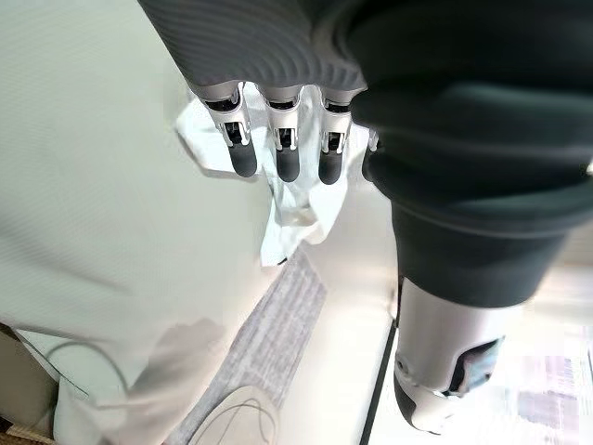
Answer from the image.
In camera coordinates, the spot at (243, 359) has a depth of 92 centimeters.
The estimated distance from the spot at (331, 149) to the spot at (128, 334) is 28 centimeters.
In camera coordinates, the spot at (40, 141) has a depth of 22 centimeters.
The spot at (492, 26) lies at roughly 4 centimeters from the camera.
